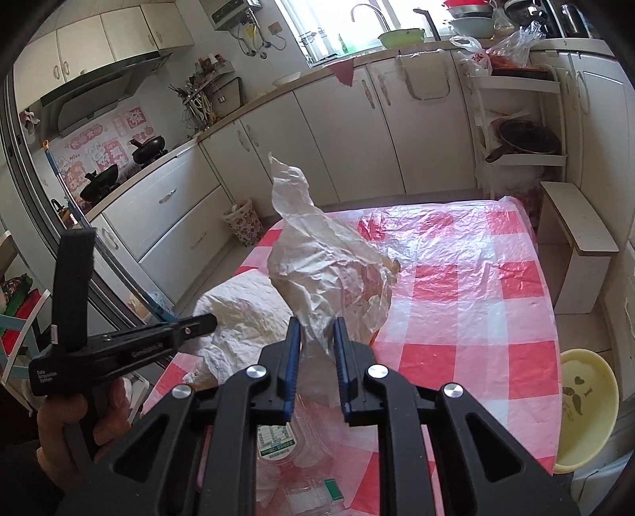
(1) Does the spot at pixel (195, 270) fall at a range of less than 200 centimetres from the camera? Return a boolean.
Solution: true
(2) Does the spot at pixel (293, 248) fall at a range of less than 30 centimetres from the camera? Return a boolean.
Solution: true
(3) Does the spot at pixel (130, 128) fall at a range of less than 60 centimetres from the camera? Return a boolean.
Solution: false
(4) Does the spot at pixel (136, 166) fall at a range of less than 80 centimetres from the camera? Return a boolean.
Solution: false
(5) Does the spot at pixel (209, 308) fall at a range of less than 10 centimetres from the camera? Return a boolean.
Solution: false
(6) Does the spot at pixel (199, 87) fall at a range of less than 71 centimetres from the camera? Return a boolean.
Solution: false
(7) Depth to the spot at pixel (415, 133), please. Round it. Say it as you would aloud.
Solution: eighty-nine centimetres
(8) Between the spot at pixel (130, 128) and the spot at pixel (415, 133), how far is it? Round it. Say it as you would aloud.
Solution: one hundred ninety-seven centimetres
